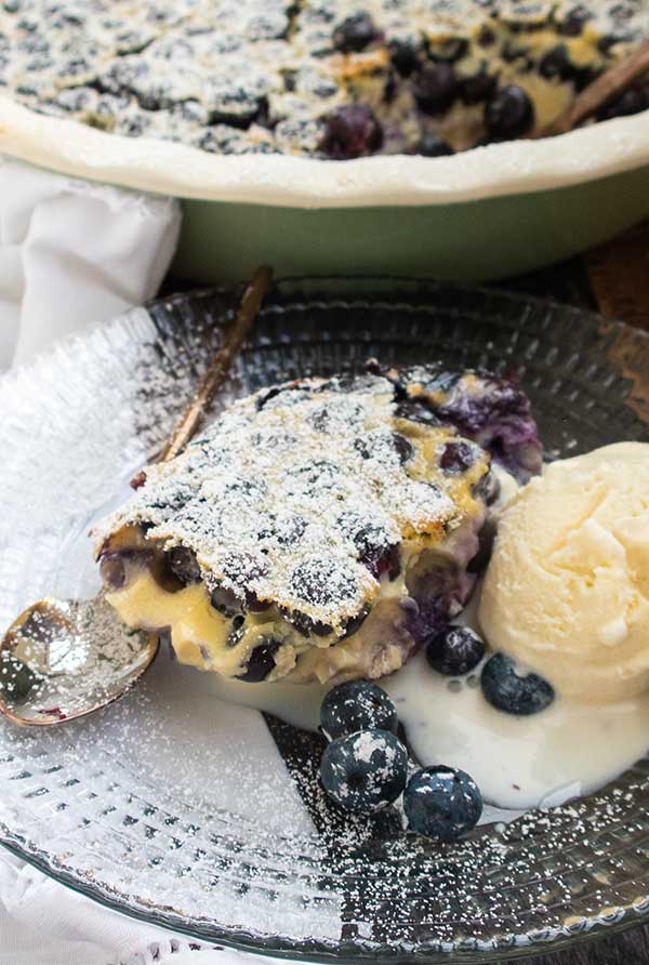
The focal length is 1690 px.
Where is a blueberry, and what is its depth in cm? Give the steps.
Location: (365, 770)
Edge pixels: (326, 790), (405, 751)
Apparent size = sqrt((405 - 326)**2 + (790 - 751)**2) = 88 px
Actual size ~ 1.6 cm
Distance from the camera = focal length * actual size / apparent size = 1690 * 1.6 / 88 = 30.7 cm
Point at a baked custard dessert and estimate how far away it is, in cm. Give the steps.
Location: (318, 521)
Edge pixels: (120, 616), (532, 421)
Apparent size = sqrt((532 - 120)**2 + (616 - 421)**2) = 456 px
Actual size ~ 8.8 cm
Distance from the camera = focal length * actual size / apparent size = 1690 * 8.8 / 456 = 32.6 cm
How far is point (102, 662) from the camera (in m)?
0.326
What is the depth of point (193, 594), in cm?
31.9
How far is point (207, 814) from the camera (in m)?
0.308
